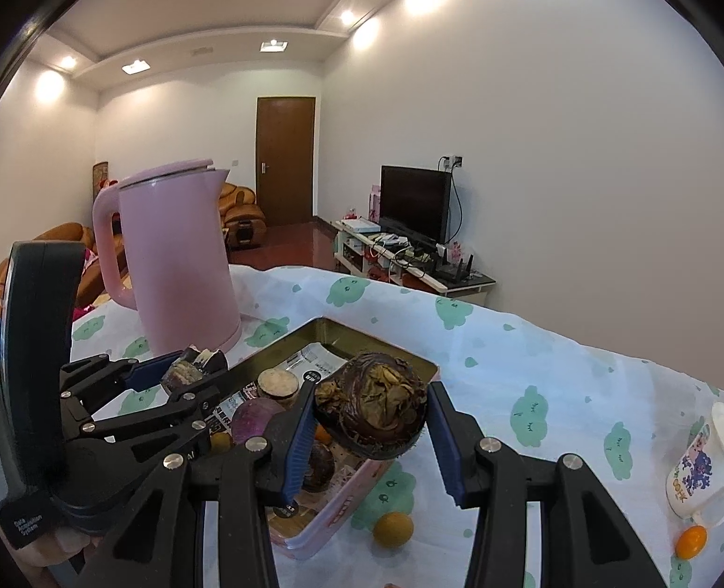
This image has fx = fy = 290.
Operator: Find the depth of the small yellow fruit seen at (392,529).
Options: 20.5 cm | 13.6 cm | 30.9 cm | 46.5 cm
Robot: 13.6 cm
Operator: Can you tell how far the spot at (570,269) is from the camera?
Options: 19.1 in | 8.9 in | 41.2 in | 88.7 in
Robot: 41.2 in
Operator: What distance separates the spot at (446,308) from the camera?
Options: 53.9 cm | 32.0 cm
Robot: 32.0 cm
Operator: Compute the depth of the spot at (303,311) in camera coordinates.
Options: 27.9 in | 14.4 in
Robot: 14.4 in
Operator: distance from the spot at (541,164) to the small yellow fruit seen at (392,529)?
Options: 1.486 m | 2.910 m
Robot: 1.486 m
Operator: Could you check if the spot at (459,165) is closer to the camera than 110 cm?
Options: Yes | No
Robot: No
